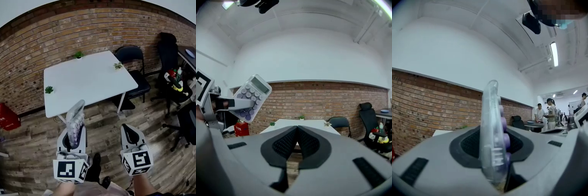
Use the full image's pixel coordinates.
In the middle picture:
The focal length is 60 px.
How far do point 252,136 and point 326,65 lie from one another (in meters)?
1.153

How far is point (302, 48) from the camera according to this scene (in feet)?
2.973

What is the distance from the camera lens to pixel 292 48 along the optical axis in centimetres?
93.0

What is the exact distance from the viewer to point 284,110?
40.69 inches

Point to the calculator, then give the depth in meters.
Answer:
(250,97), 0.158 meters

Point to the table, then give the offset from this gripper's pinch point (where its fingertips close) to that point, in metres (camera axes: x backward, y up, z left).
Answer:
[299,123], offset (-0.721, -0.327, -0.087)

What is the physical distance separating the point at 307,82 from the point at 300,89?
18.7cm

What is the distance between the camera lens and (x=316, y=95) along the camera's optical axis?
3.159 ft

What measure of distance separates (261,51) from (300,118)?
159.2 cm

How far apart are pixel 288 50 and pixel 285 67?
41.0 cm

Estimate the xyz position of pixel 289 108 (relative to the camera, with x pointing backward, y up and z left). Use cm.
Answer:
(-102.2, -18.1, 7.9)

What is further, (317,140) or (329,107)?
(329,107)

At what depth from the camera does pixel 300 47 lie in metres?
0.910

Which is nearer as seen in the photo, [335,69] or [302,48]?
[335,69]

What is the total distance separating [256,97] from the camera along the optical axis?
171 millimetres

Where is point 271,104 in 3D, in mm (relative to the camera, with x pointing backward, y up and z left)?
(-1086, -123, 442)

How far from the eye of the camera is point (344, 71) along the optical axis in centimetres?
77.0

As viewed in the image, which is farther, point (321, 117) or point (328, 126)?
point (321, 117)

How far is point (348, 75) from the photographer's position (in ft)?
2.463
